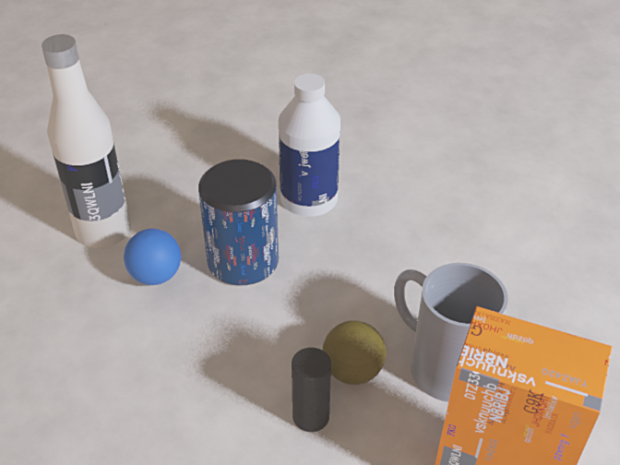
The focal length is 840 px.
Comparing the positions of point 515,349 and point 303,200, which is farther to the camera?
point 303,200

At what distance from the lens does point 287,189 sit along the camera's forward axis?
2.951 ft

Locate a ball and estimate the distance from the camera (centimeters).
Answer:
(152, 256), 80.3 centimeters

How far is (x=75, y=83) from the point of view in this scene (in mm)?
753

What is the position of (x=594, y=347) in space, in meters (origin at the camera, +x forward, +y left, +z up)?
(0.570, -0.190, -0.077)

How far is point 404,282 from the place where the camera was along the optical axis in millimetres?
749

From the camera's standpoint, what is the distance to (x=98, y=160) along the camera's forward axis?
2.633 feet

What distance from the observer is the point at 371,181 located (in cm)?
95.5

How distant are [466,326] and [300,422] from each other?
0.17 m

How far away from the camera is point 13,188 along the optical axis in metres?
0.94

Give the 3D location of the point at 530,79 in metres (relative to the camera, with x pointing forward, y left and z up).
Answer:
(1.095, -0.283, 0.197)

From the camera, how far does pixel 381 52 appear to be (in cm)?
114.1

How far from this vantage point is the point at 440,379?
729mm

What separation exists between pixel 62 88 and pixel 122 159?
234 mm

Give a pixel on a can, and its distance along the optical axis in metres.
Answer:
(240, 220), 0.774 metres

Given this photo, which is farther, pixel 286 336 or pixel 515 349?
pixel 286 336

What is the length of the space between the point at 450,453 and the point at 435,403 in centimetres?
11.9

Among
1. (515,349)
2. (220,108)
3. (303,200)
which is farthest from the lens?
(220,108)

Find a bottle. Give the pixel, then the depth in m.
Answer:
[309, 149], 0.848 m

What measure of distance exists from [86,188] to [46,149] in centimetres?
20.7
